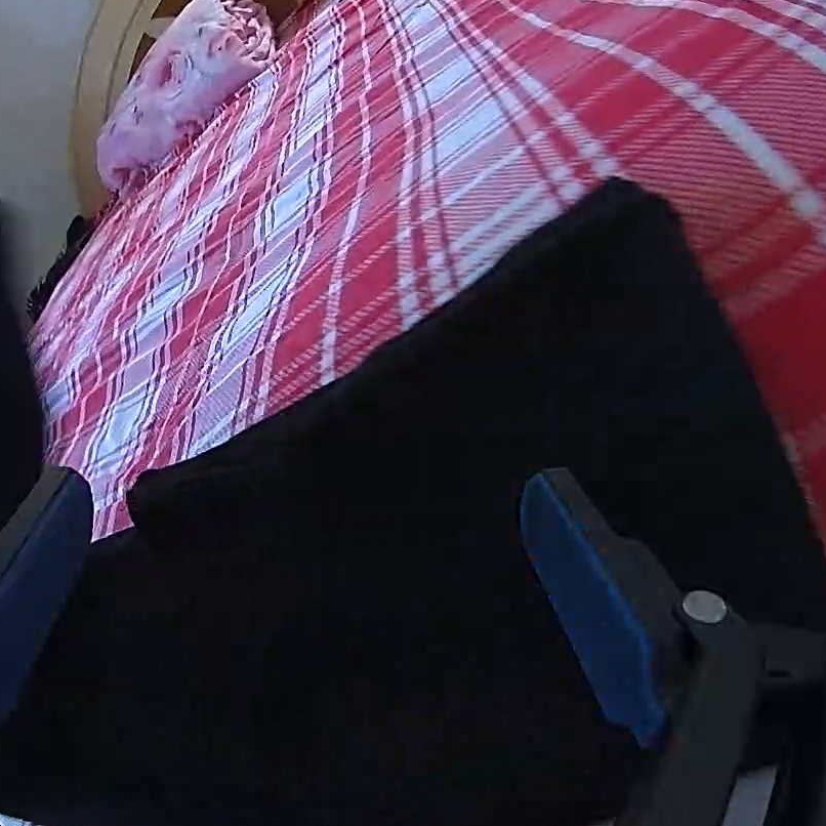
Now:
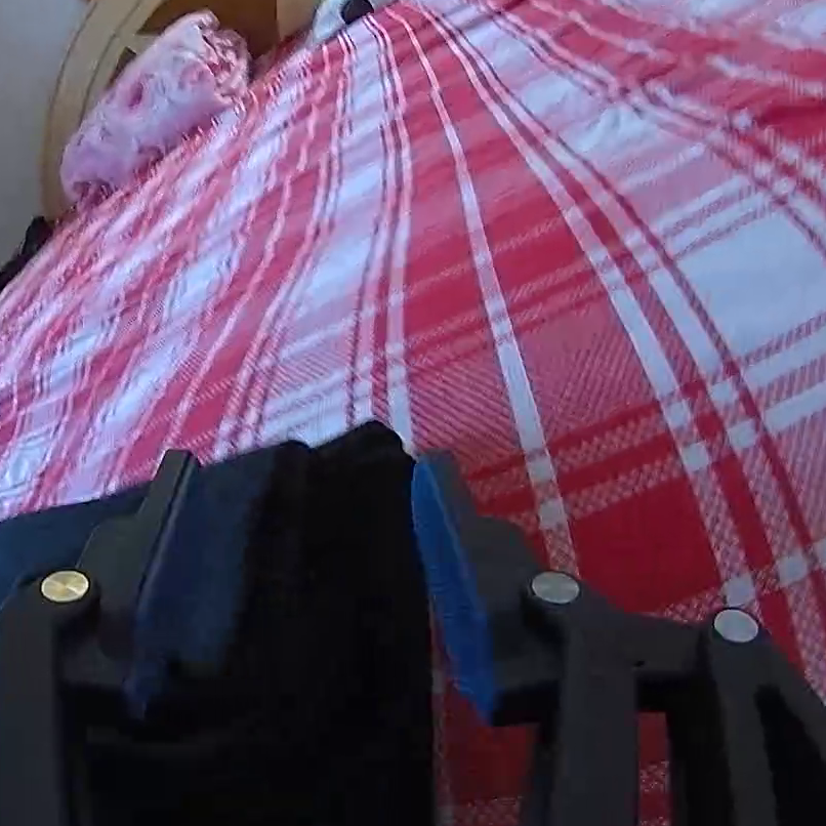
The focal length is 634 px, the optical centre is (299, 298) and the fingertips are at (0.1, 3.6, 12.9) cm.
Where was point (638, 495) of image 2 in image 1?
out of view
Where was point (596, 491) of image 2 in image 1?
out of view
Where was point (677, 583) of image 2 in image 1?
out of view
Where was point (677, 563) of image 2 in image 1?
out of view
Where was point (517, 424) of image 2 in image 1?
[764, 171]
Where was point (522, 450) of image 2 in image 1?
[781, 191]
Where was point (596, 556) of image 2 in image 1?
out of view
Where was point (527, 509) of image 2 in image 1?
[809, 242]
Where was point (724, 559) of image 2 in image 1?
out of view
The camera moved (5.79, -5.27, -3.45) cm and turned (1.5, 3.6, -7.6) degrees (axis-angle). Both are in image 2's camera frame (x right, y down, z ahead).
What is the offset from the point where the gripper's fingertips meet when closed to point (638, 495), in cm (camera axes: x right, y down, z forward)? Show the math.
Match in image 1: out of view, so can't triangulate
Estimated depth ≈ 13.9 cm
Right of the camera ≈ 8.6 cm
Down from the camera ≈ 5.0 cm
From the fingertips = (right, down, depth) - fingertips = (8.6, 5.0, 13.9) - (0.1, 3.6, 12.9) = (8.5, 1.4, 1.0) cm
Between the fingers? no
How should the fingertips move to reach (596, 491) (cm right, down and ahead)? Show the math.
Match in image 1: out of view, so can't triangulate
Estimated depth ≈ 14.8 cm
Right of the camera ≈ 7.8 cm
Down from the camera ≈ 5.1 cm
From the fingertips = (right, down, depth) - fingertips = (7.8, 5.1, 14.8) - (0.1, 3.6, 12.9) = (7.7, 1.5, 1.9) cm
Between the fingers? no
